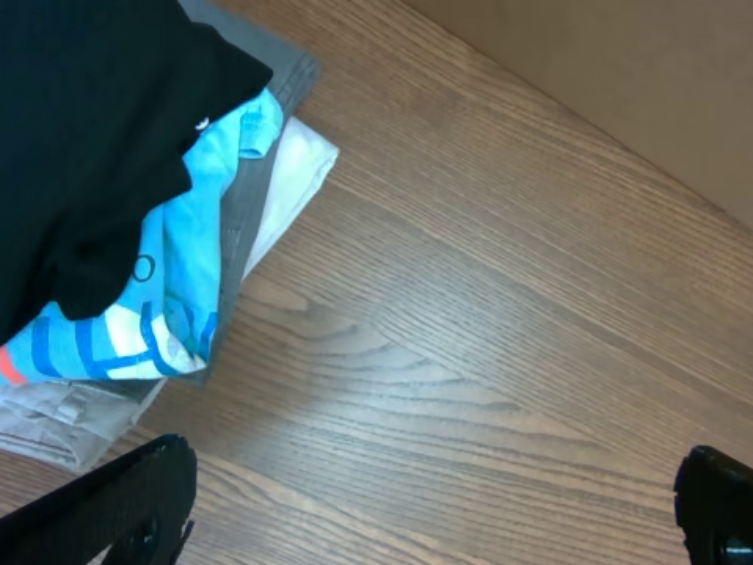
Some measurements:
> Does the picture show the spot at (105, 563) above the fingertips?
No.
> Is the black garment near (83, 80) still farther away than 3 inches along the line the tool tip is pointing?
Yes.
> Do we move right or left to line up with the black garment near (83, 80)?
Left.
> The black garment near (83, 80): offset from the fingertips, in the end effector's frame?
6.1 inches left, 2.2 inches up and 6.6 inches forward.
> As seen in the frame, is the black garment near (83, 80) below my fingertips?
No.
